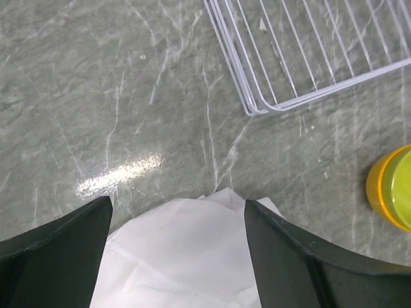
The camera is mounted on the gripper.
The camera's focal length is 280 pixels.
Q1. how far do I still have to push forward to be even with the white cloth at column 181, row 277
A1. About 1.2 inches, forward only.

